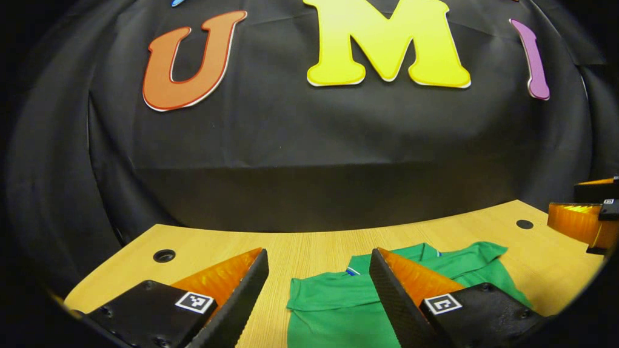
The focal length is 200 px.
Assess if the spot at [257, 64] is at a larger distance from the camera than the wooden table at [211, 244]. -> No
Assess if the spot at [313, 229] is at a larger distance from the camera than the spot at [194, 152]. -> Yes
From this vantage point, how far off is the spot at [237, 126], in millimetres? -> It's about 318 millimeters away.
